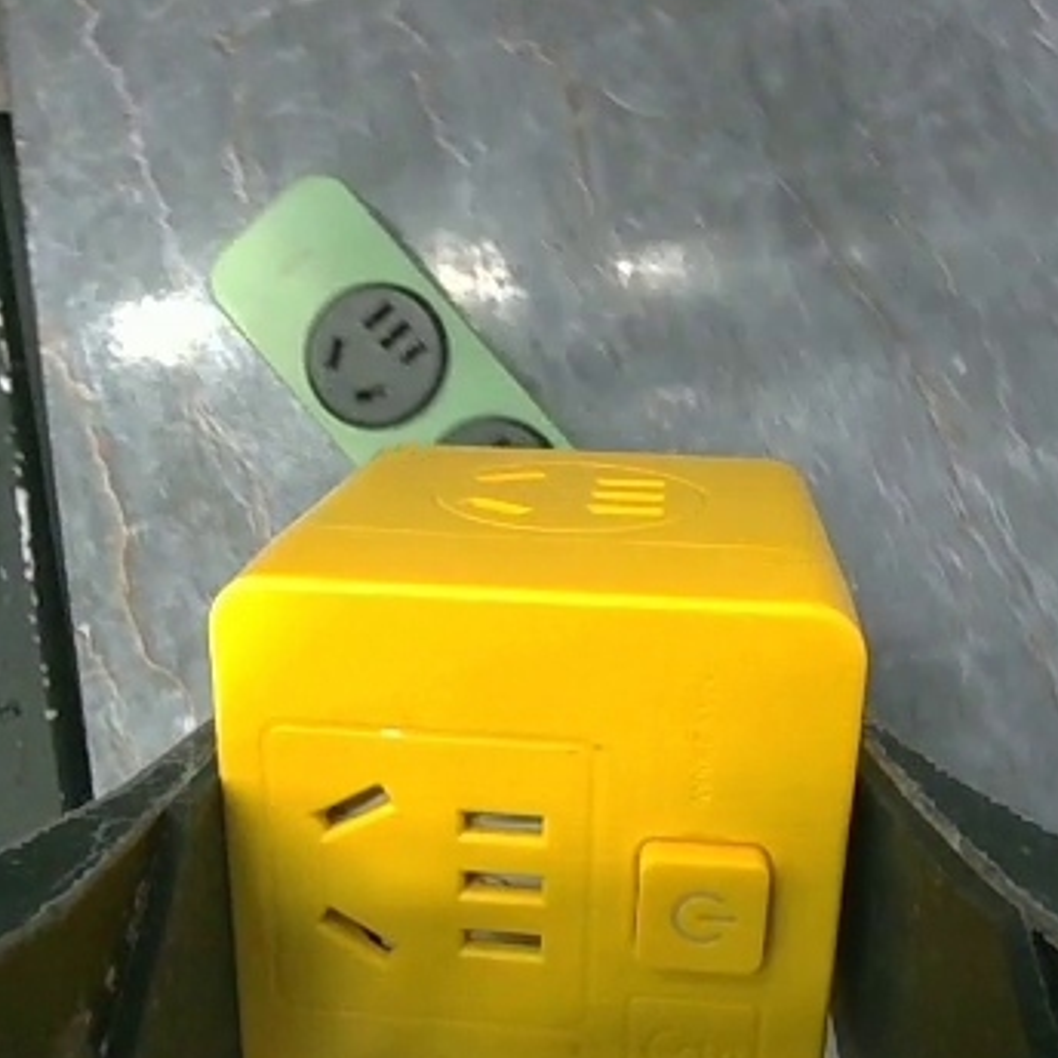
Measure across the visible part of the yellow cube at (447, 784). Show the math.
Actual size ≈ 5.7 cm
Endpoints: (221, 768), (850, 814)
Apparent size = √((850 − 221)² + (814 − 768)²) = 631 px
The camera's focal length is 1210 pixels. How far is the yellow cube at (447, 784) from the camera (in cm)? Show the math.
Distance = focal length × actual size ÷ apparent size = 1210 × 5.7 ÷ 631 = 10.9 cm
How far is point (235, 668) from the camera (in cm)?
10.8
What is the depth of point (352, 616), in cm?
10.5
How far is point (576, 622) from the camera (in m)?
0.102
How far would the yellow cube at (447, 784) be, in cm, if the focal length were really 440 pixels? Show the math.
Distance = focal length × actual size ÷ apparent size = 440 × 5.7 ÷ 631 = 4.0 cm
